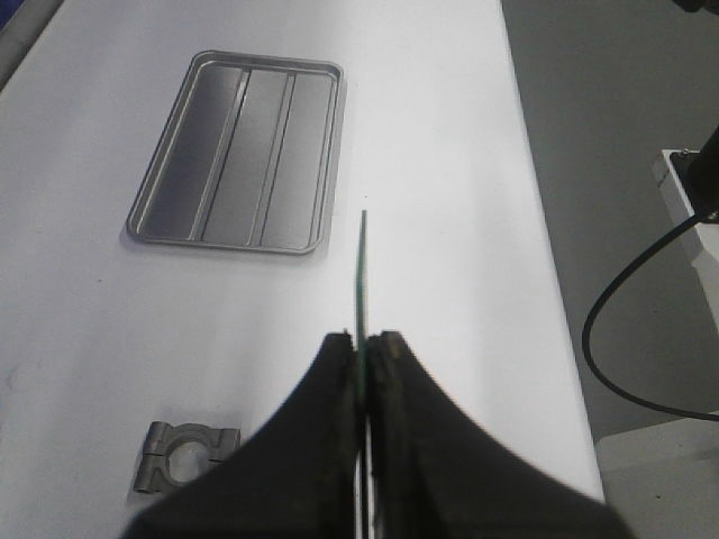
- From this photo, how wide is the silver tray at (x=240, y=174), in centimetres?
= 14.9
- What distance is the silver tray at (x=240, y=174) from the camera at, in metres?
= 0.457
